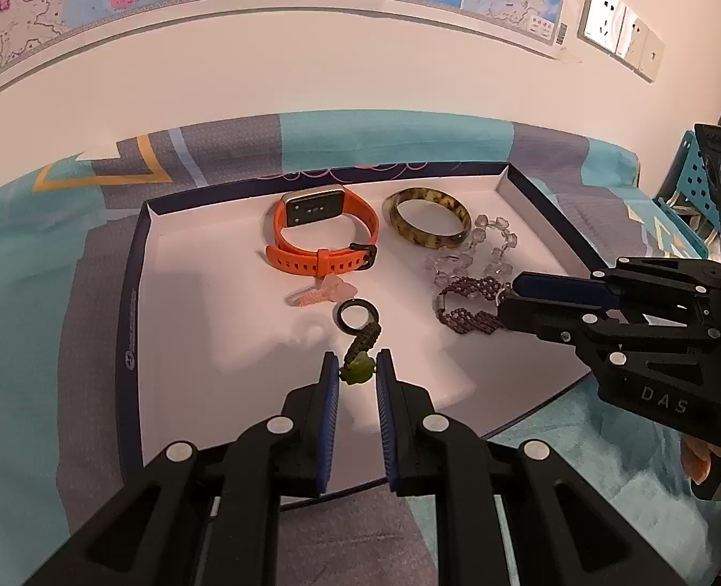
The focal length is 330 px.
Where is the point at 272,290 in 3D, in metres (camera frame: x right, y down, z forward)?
(-0.049, -0.001, 0.181)

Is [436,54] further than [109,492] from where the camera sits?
Yes

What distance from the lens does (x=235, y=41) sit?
18.6 centimetres

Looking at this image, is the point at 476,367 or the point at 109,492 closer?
the point at 109,492

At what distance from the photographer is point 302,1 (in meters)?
0.18

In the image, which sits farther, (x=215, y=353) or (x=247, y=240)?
(x=247, y=240)

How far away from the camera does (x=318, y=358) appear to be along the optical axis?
0.16 metres

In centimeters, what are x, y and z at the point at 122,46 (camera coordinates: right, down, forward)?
(-18.2, -18.5, 14.7)

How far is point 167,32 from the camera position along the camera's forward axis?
157 mm

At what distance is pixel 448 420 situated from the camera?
0.08 meters

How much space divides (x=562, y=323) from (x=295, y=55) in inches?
10.37

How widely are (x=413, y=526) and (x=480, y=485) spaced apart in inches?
3.28

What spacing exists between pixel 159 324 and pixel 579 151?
51.5 cm

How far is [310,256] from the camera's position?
0.18 m

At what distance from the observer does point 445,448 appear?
0.233 feet

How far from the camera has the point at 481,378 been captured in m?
0.16

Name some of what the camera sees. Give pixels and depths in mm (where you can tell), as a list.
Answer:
- blue perforated basket [690, 182]
- tortoiseshell bangle [430, 217]
- black ring [356, 315]
- cloth [2, 306]
- orange watch [322, 242]
- pink clip [316, 293]: 181 mm

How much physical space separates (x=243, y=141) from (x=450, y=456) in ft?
0.85
